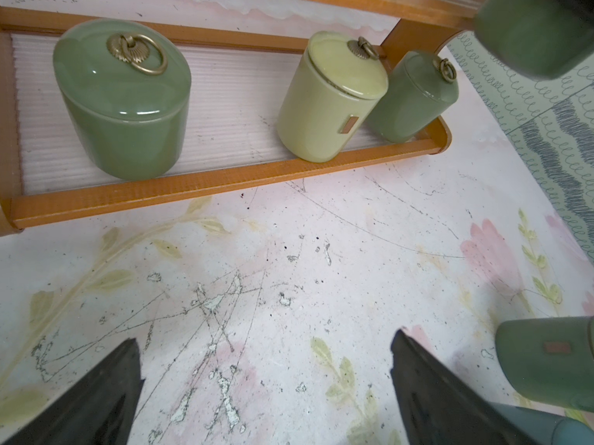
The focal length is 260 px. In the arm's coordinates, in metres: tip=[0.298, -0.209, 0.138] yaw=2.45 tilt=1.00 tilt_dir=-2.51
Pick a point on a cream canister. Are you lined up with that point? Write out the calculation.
Cream canister: pixel (328, 101)
Going straight down, the gripper lands at: (212, 353)
Gap right in the picture ≈ 0.063 m
Gap up in the picture ≈ 0.172 m
Picture right, in the arm's axes = (cos(yaw), sin(yaw)) = (cos(2.45), sin(2.45)) = (-0.770, 0.638)
Picture up, in the arm's axes = (-sin(yaw), cos(yaw)) = (-0.638, -0.770)
Move = gap right × picture right + gap up × picture up = 0.063 × (-0.770, 0.638) + 0.172 × (-0.638, -0.770) = (-0.158, -0.092) m
New position = tip + move = (0.298, -0.209) + (-0.158, -0.092) = (0.140, -0.301) m
Distance to move = √((-0.158)² + (-0.092)²) = 0.183 m
Lined up (within 0.02 m)? 0.183 ≥ 0.02, so no
